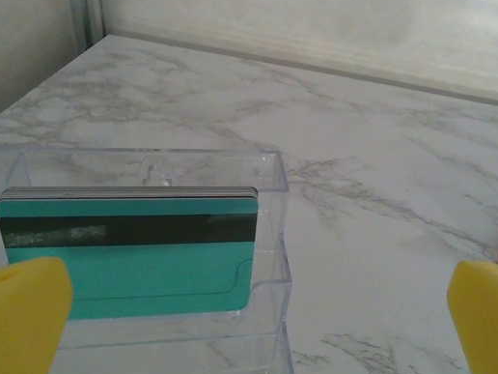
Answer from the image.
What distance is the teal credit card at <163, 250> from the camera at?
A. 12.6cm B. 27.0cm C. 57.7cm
A
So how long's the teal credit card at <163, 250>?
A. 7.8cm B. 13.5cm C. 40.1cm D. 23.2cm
A
